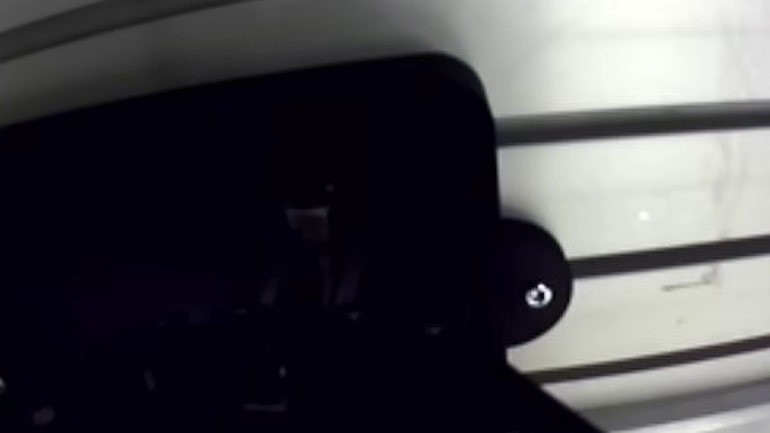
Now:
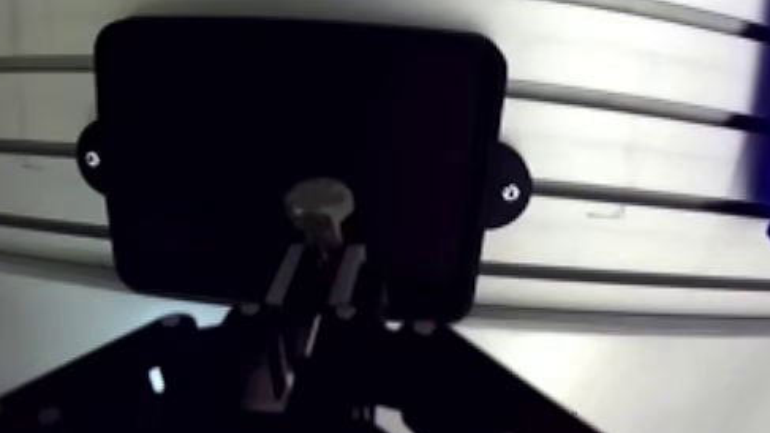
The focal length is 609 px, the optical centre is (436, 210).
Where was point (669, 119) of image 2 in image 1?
out of view
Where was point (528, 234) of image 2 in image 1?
[580, 331]
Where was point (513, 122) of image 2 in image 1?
[527, 184]
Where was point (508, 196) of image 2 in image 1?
[535, 301]
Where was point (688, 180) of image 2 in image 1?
out of view
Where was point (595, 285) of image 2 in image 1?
[682, 367]
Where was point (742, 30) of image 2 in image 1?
out of view
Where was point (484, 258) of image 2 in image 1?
[518, 370]
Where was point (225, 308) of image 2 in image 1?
out of view
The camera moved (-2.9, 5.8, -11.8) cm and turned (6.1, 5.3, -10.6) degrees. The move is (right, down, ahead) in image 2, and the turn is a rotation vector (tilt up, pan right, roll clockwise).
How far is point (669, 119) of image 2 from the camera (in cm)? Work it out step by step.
In image 1: out of view, so can't triangulate
Depth by eye: about 29.7 cm
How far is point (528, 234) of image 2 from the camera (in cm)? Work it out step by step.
In image 1: (580, 331)
Lens distortion: small
Without the rotation = (580, 331) rotated by (-6.1, -5.3, 10.6) degrees = (494, 417)
Disparity in y = 417 - 234 = 183 px
Pixels from centre = 417 - 210 = 207 px
Depth = (focal length * move down - pixels from centre * move ahead) / disparity = (609 * 5.8 - 207 * (-11.8)) / 183 = (3532.2 - (-2442.6)) / 183 = 5974.8 / 183 = 32.6 cm
